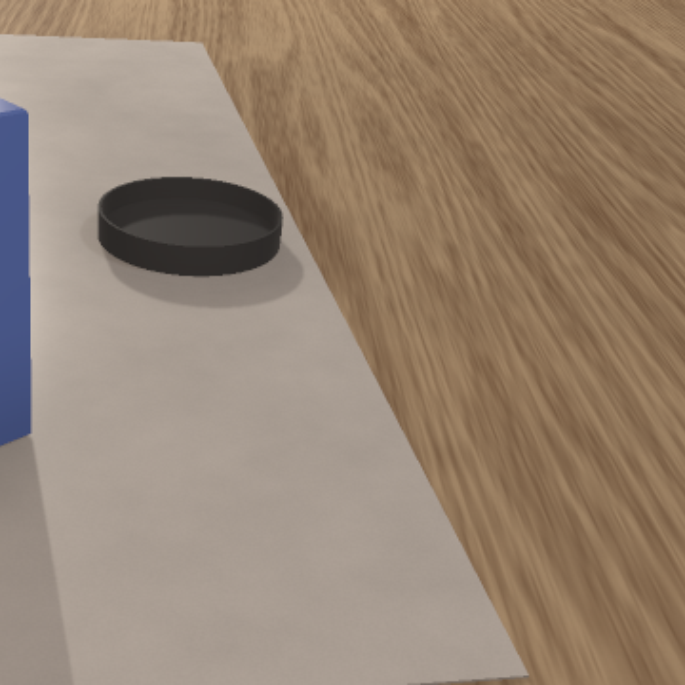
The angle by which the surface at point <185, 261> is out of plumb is 1 deg.
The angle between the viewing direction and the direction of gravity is 62 deg.
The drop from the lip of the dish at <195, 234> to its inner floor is 9mm.
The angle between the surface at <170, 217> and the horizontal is 0 deg.
